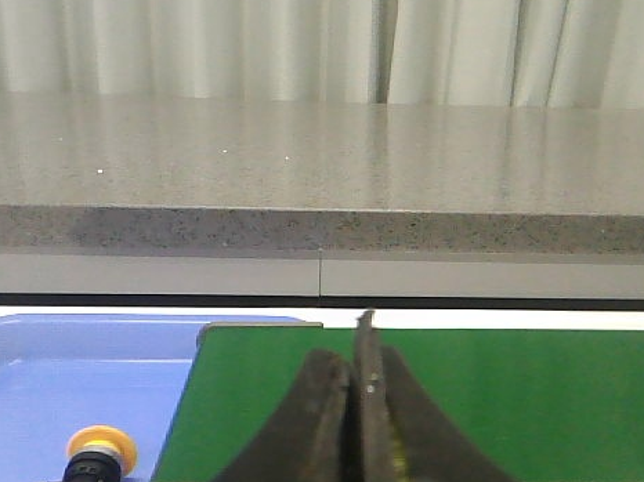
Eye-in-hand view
<question>Where along the depth axis is point (357, 249), counting from the camera in cm?</question>
<answer>60</answer>
<question>The green conveyor belt at (529, 398) is how far from point (214, 21) in cm?</question>
<answer>85</answer>
<question>how far is it point (261, 307) to point (357, 249)
(Unit: cm)</question>
<answer>10</answer>
<question>Camera distance of point (214, 21) in cm?</question>
<answer>106</answer>
<question>Distance between point (187, 11) and point (283, 36) please
(Unit: cm)</question>
<answer>15</answer>
<question>At what distance from the camera does the green conveyor belt at (529, 398) appear in cm?</question>
<answer>37</answer>
